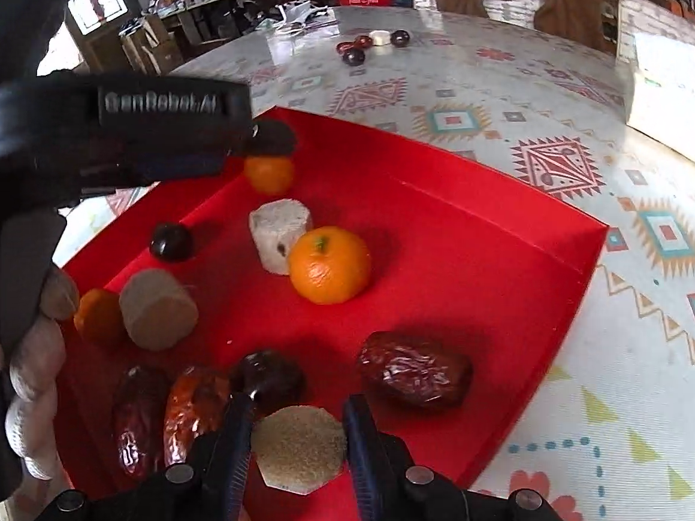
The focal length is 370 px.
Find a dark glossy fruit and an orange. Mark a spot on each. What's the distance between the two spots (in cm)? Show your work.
Dark glossy fruit: at (171, 242), depth ≈ 20.5 cm
Orange: at (328, 261), depth ≈ 15.1 cm
Offset in the image plane ≈ 8.8 cm
Depth offset = 20.5 − 15.1 = 5.4 cm
Straight-line distance = √(offset in the image plane² + depth offset²) = √(8.8² + 5.4²) = 10.3 cm
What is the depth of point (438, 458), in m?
0.12
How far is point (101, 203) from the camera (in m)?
0.31
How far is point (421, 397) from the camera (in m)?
0.12
